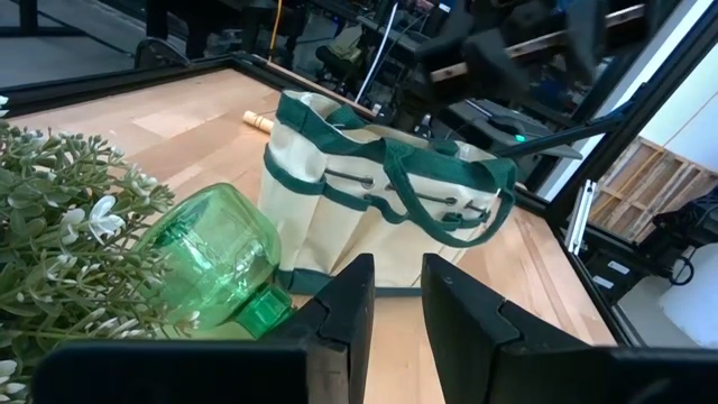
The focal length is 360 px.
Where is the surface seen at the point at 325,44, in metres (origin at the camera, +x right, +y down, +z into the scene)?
(-0.331, -1.468, 3.294)

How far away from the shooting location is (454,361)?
0.08 metres

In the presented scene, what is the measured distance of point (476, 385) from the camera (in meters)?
0.07

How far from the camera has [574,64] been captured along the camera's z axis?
30.0cm

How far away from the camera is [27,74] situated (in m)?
2.06

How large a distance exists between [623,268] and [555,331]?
2.932 ft

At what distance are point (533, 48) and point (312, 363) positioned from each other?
0.35 meters

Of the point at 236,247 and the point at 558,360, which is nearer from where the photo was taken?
the point at 558,360

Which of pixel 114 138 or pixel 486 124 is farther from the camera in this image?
pixel 486 124

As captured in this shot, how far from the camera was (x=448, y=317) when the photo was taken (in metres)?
0.08

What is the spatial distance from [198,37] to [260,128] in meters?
2.38

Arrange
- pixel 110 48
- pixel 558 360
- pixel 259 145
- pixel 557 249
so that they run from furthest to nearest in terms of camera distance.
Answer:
pixel 110 48 > pixel 557 249 > pixel 259 145 > pixel 558 360

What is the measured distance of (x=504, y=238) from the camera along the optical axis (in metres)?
0.60

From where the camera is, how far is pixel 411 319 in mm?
350

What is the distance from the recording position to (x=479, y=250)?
0.53 m

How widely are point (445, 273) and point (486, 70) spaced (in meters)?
0.28

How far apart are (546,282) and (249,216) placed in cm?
46.6

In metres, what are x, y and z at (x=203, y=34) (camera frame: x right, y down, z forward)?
(-1.073, -1.159, 2.436)

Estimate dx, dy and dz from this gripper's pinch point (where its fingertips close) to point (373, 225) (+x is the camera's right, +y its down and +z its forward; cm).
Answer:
(-0.2, -0.4, 16.9)

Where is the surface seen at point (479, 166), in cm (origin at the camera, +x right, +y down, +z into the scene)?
(8.8, -2.9, 27.1)

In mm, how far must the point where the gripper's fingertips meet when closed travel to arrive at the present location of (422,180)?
151

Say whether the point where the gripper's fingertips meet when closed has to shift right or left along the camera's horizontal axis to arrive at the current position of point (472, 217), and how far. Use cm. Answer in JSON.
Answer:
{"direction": "right", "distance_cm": 7.5}

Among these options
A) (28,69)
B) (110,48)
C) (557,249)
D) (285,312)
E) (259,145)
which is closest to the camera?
(285,312)

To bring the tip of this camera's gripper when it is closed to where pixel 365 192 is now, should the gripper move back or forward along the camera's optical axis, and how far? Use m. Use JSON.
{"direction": "forward", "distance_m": 0.144}

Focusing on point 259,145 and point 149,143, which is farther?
point 259,145

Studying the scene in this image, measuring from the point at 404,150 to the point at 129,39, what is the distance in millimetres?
3824

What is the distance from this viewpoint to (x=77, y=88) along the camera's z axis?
0.41m
